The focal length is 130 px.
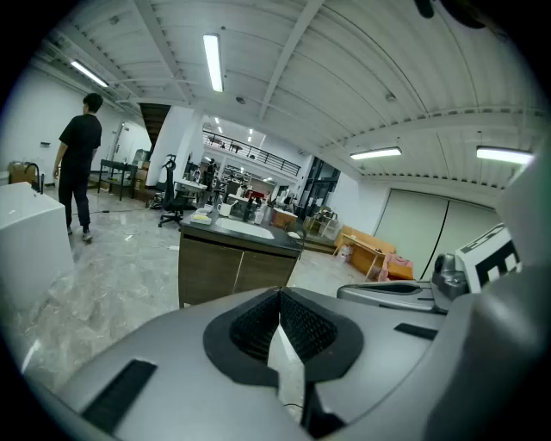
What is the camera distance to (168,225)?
6.466 ft

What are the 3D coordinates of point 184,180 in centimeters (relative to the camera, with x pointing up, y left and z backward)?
(106.8, 229.4, -270.8)

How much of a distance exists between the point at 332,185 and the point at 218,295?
610.4 centimetres

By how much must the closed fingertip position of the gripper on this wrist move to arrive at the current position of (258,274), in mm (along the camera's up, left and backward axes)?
(-300, 143, -759)

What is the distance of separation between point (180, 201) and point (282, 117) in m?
2.82

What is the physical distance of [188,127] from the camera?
2.33 m

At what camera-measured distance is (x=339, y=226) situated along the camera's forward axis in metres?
4.58

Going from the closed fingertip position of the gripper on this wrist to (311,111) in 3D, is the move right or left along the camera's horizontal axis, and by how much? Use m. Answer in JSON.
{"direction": "right", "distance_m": 0.637}

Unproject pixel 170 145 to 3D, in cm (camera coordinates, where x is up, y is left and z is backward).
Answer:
(218.2, 302.1, -269.1)

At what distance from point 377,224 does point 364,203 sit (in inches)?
34.06

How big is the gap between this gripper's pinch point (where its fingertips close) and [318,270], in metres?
2.62

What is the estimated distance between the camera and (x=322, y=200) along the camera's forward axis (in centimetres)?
589.3

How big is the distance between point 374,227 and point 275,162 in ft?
15.61

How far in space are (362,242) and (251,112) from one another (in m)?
4.37

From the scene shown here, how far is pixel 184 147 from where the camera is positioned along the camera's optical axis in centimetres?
244.8

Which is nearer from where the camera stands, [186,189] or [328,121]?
[328,121]

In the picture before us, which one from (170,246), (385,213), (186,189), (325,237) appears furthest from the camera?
(325,237)

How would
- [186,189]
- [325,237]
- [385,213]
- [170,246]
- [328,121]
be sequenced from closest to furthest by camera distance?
[170,246] → [328,121] → [186,189] → [385,213] → [325,237]

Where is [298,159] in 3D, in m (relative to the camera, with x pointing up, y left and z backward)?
(3.090, -0.971, -5.849)

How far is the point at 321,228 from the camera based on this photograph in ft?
17.23

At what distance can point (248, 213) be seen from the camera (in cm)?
112.2

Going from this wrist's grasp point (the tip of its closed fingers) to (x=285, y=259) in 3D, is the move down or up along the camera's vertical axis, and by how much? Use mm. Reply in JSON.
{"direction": "down", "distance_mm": 198}

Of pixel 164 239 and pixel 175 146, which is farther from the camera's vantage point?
pixel 175 146

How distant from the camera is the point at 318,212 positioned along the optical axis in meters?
5.15

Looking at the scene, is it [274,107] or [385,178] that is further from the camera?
[385,178]

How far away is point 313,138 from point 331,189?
121.06 inches

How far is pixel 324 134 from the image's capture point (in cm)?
242.1
